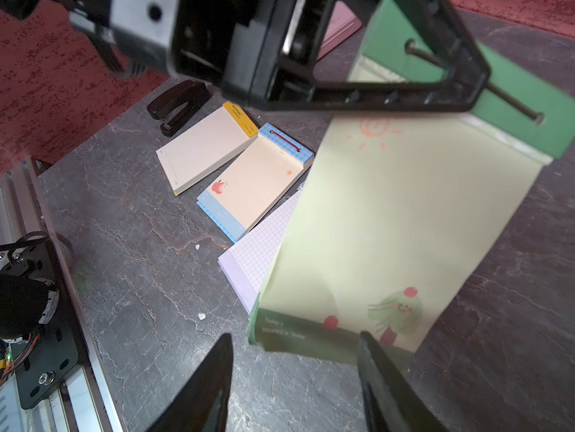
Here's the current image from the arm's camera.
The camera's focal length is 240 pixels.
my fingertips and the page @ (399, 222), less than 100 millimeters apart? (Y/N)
Y

